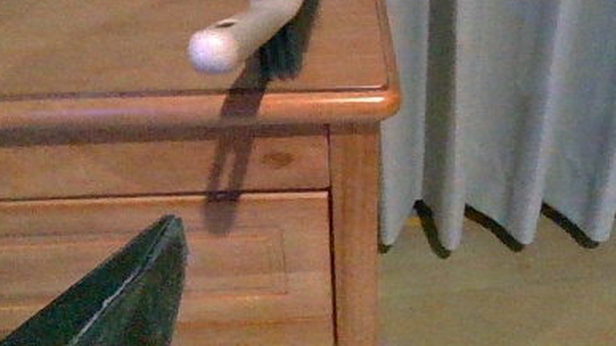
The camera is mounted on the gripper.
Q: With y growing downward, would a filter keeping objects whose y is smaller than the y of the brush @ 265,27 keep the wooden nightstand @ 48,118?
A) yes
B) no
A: B
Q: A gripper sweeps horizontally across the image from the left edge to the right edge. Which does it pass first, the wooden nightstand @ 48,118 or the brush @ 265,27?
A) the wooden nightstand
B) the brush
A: A
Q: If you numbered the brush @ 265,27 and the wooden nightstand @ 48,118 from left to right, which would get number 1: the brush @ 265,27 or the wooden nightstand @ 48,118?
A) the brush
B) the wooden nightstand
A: B
